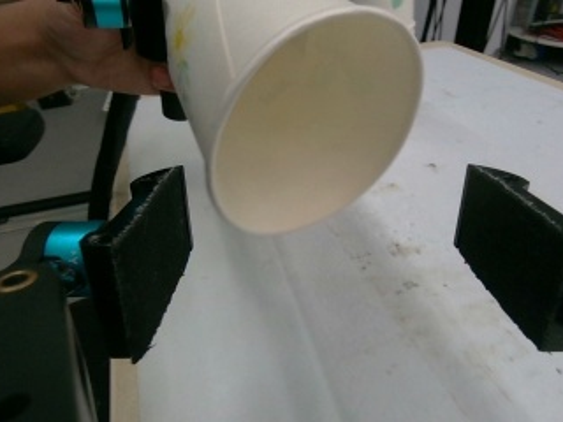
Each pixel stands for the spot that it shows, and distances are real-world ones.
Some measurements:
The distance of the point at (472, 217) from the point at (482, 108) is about 38.3 cm.
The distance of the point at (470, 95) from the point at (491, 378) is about 37.1 cm.
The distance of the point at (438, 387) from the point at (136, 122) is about 41.3 cm.
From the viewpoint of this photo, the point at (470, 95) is 45.3 cm away.
